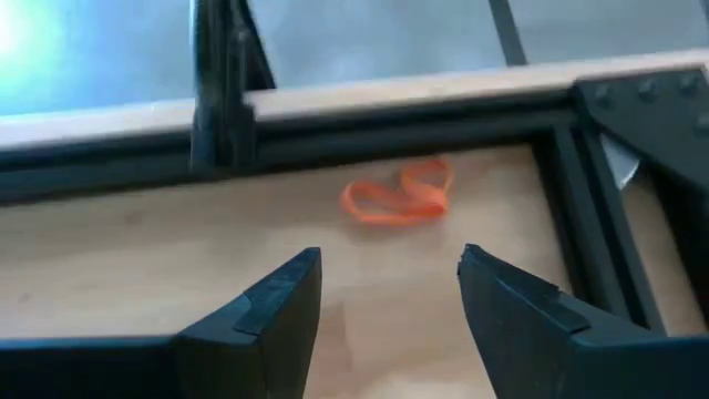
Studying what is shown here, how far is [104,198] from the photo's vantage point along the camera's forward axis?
16.0cm

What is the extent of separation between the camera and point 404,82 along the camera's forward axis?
170 millimetres

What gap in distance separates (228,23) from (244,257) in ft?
0.31

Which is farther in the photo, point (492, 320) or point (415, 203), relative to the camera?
point (415, 203)

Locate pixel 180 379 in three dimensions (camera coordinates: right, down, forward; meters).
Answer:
(-0.018, 0.018, 0.035)

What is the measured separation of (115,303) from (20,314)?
38 mm

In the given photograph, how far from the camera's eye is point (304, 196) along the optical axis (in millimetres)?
164

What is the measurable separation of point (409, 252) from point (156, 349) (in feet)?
0.43

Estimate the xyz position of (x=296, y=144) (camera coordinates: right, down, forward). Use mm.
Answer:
(-27, -23, 151)

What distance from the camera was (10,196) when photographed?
0.483 ft

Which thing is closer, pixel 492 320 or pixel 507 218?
pixel 492 320

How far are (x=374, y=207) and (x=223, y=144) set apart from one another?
2.72 inches

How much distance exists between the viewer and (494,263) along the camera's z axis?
0.09m

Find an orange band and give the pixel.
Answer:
(396, 198)

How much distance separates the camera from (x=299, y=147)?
0.494 ft

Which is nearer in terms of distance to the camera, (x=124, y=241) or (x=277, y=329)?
(x=277, y=329)

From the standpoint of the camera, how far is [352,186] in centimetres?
16.4

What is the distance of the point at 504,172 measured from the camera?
0.17 m
